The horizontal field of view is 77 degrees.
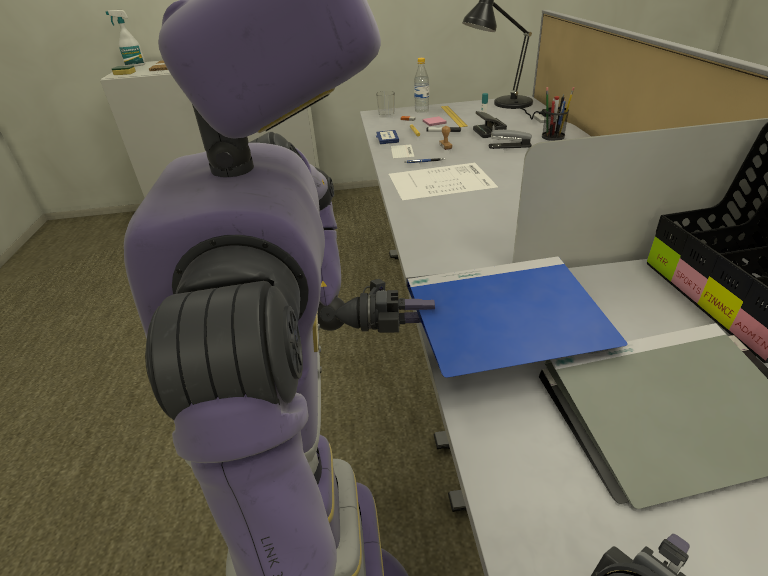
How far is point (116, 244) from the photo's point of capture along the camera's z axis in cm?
287.2

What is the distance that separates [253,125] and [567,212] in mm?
811

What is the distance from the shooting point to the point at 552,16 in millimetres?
1975

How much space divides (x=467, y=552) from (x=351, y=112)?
2.560m

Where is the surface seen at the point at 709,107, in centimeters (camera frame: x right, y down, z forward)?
(81.9, -45.4, 120.6)

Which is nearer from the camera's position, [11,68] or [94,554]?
[94,554]

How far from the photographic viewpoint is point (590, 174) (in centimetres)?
96.9

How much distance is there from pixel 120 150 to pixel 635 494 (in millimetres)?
3300

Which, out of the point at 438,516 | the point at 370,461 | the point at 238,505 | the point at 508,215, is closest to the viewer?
the point at 238,505

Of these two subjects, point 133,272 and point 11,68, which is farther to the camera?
point 11,68

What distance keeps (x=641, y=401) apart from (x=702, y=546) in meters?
0.202

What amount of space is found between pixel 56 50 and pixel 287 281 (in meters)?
3.162

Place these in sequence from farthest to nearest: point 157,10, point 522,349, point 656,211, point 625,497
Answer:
point 157,10 → point 656,211 → point 522,349 → point 625,497

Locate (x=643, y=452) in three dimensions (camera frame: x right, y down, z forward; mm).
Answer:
(362, 229, 669)

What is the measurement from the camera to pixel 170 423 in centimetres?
173.9

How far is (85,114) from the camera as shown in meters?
2.868

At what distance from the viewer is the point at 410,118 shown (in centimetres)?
202.8

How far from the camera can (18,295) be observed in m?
2.484

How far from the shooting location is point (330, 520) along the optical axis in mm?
670

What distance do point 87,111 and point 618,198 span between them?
3.048 m

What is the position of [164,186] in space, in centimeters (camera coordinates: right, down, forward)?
(-19.3, -8.9, 42.2)

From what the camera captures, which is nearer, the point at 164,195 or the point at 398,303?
the point at 164,195

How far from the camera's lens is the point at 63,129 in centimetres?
290.1
